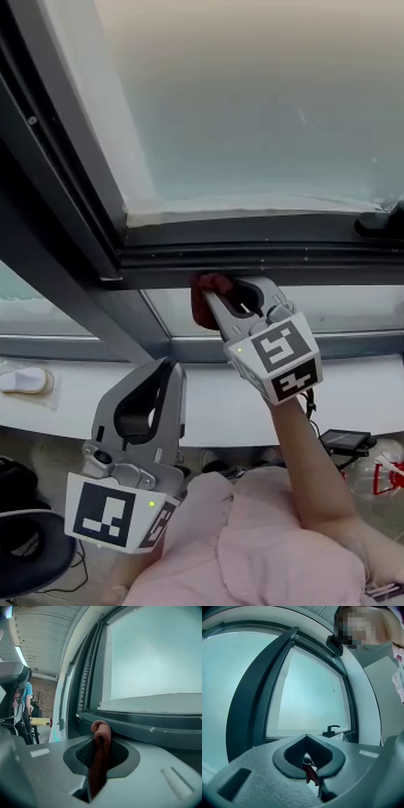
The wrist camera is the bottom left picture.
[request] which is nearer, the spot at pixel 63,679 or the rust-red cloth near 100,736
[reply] The rust-red cloth near 100,736.
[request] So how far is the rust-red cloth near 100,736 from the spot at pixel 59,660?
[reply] 2.887 m.
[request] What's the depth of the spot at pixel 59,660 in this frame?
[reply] 1.662 m.
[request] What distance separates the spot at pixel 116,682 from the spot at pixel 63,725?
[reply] 1.864 m.
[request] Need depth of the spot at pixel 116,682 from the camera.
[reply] 0.190 m.
